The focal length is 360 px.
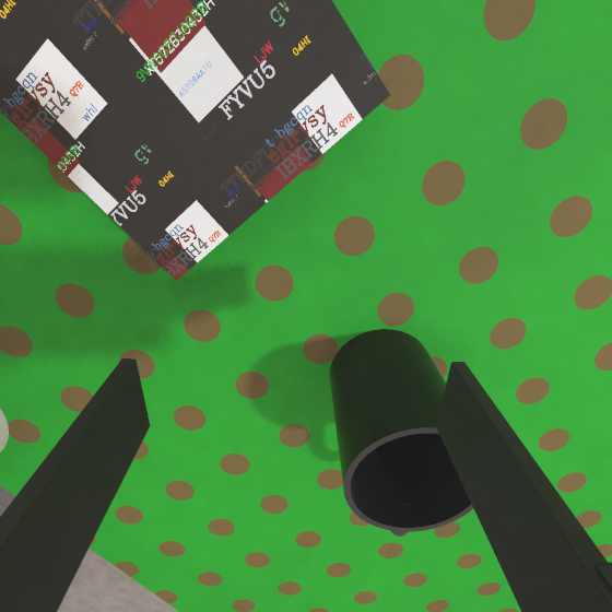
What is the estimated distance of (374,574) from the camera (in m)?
0.330

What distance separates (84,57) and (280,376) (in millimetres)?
186

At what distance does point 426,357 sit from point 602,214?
120 millimetres

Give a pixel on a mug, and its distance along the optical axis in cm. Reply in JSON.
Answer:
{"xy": [381, 410], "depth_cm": 16.3}

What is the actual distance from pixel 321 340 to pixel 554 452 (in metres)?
0.200

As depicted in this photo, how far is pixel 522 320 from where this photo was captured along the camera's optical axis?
0.222 meters

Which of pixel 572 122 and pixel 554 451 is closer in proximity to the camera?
pixel 572 122

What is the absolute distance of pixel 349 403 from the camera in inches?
7.20

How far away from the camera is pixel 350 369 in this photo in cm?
20.2

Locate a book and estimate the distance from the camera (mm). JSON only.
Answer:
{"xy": [183, 105], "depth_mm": 155}

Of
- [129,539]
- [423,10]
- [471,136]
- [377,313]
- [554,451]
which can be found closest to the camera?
[423,10]

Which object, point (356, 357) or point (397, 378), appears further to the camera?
point (356, 357)

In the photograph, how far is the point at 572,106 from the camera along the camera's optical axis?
0.568ft

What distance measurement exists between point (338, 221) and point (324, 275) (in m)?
0.032

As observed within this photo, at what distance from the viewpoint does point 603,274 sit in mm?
210

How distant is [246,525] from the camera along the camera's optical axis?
0.299 metres

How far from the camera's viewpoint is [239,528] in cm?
30.0

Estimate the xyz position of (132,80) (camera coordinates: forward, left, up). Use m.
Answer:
(0.151, 0.072, 0.093)

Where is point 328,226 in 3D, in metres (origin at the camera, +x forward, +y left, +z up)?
(0.196, -0.012, 0.042)
